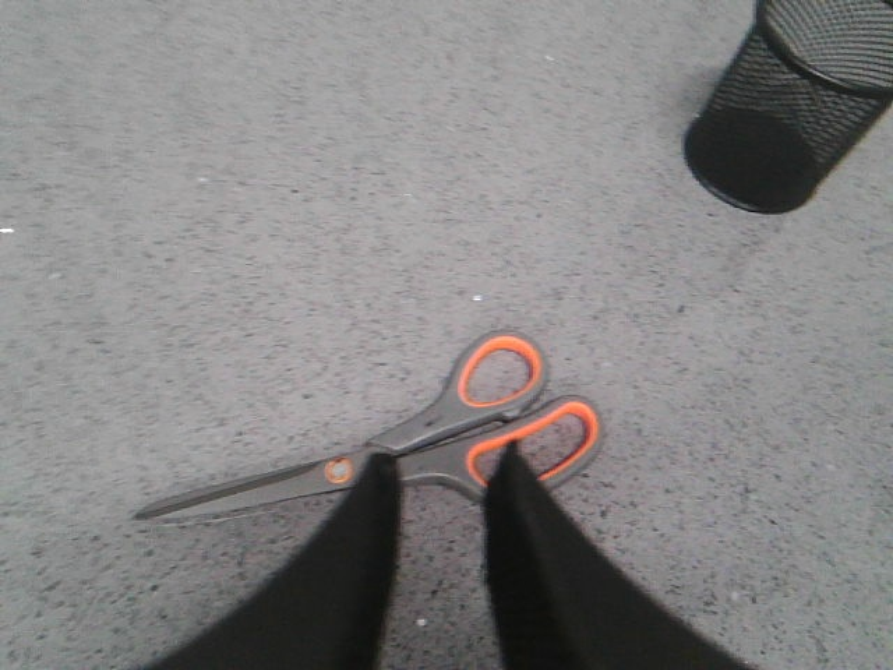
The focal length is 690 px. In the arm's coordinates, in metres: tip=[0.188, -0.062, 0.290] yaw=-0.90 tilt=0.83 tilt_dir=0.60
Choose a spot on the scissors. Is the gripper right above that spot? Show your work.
Scissors: pixel (429, 445)
Going straight down, the gripper lands at: (396, 593)
Gap right in the image ≈ 0.011 m
Gap up in the image ≈ 0.060 m
Image right, in the arm's axes = (cos(yaw), sin(yaw)) = (cos(-0.90), sin(-0.90)) = (0.622, -0.783)
Image up, in the arm's axes = (-sin(yaw), cos(yaw)) = (0.783, 0.622)
Move = gap right × image right + gap up × image up = 0.011 × (0.622, -0.783) + 0.060 × (0.783, 0.622) = (0.054, 0.029) m
New position = tip + move = (0.188, -0.062) + (0.054, 0.029) = (0.242, -0.033) m
Length of the move = √(0.054² + 0.029²) = 0.061 m
Lined up (within 0.02 m)? 0.061 ≥ 0.02, so no
